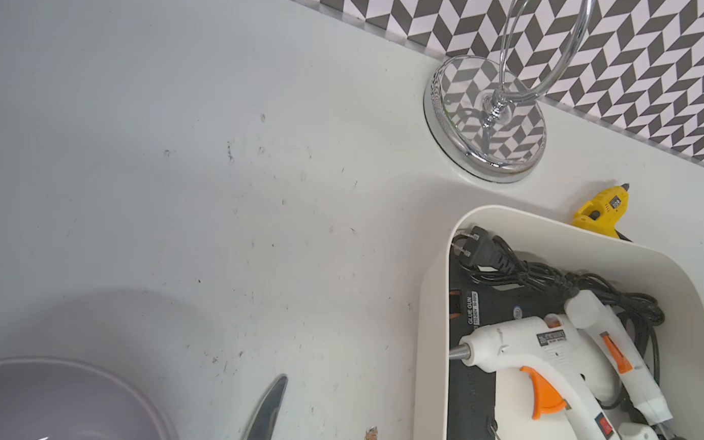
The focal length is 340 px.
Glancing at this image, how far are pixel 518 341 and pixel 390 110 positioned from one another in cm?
25.7

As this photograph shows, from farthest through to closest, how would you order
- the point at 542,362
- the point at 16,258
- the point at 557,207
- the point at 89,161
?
the point at 557,207
the point at 89,161
the point at 16,258
the point at 542,362

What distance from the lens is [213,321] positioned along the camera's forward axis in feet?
0.83

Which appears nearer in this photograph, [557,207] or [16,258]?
[16,258]

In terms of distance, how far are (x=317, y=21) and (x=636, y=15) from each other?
0.36 m

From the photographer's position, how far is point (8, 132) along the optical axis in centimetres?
29.0

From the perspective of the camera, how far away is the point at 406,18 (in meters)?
0.41

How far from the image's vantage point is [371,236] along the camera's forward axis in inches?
12.04

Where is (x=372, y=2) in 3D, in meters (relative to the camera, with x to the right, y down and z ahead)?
(0.028, -0.224, 0.408)

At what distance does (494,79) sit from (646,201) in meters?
0.27

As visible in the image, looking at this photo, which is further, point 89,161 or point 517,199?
point 517,199

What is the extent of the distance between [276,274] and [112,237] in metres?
0.11

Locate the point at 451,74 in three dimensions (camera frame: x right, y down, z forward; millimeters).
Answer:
(117, -154, 393)

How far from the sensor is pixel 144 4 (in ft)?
1.21

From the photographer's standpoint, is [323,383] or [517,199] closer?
[323,383]

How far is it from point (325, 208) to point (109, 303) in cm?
15.8

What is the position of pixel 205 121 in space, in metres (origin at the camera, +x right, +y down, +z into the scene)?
(-0.118, -0.075, 0.326)

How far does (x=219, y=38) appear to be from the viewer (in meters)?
0.37

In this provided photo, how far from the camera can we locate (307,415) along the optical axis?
23.5 cm

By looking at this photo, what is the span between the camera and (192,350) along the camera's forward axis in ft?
0.80

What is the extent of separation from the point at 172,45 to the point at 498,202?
0.34m

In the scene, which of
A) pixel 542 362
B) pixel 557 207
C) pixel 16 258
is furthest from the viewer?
pixel 557 207

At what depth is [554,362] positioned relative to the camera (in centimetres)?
22.6
